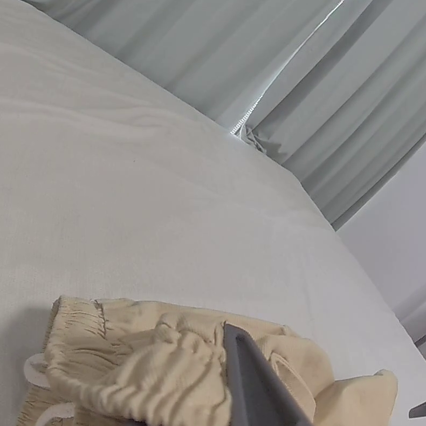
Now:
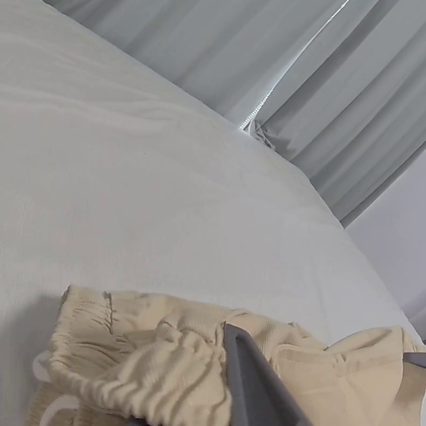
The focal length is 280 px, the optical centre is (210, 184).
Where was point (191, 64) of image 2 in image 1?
[182, 69]
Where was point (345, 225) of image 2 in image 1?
[337, 228]
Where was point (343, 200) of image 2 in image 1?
[333, 203]
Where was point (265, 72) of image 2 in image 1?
[255, 77]
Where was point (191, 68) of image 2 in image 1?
[182, 74]
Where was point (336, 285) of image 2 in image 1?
[324, 288]
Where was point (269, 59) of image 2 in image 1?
[259, 64]
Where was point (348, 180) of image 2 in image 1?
[339, 183]
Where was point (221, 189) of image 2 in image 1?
[210, 195]
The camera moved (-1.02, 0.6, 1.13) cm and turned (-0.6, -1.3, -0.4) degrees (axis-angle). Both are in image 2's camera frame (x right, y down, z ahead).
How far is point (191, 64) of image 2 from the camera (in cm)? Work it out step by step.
Match in image 1: (182, 69)
Lens distortion: too large to triangulate
Estimated depth ≈ 111.9 cm
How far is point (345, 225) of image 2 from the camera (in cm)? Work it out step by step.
Match in image 1: (337, 228)
Lens distortion: too large to triangulate
Estimated depth ≈ 212.5 cm
